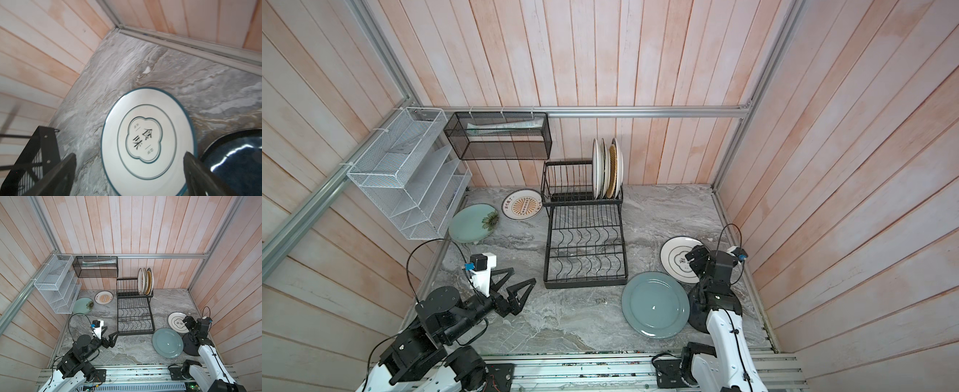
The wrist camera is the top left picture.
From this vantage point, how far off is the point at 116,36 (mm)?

about 424 mm

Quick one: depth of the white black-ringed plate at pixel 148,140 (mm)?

about 221 mm

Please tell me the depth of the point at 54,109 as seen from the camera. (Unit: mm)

about 533 mm

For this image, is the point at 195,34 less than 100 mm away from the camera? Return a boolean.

false

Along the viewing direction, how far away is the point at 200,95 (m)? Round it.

about 0.20 m

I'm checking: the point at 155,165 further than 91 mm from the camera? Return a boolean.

true

